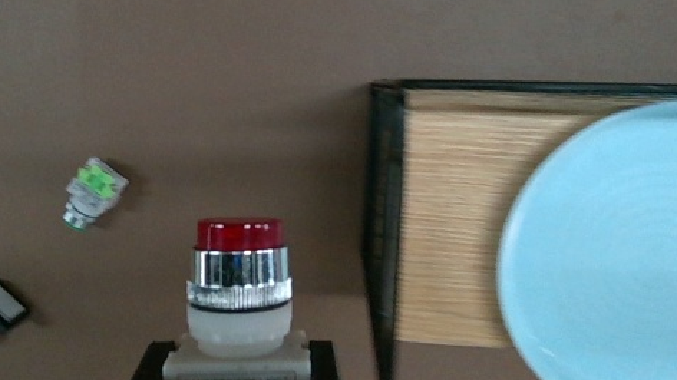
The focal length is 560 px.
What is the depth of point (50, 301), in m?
0.54
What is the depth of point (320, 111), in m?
0.48
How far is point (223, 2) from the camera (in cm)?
47.9
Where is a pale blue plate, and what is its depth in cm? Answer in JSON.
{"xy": [614, 253], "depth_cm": 31.0}
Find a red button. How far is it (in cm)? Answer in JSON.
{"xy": [245, 234], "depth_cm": 15.0}
